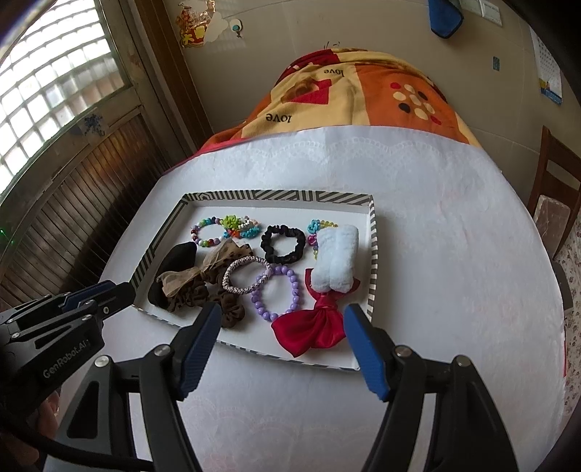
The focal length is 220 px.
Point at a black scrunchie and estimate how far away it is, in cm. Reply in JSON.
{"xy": [293, 256], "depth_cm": 28.2}
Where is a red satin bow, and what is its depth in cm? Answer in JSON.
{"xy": [317, 328], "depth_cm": 20.7}
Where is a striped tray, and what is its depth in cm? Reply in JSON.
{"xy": [293, 208], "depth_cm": 34.6}
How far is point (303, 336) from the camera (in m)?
0.206
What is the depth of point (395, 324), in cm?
21.1
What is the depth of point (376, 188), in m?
0.317
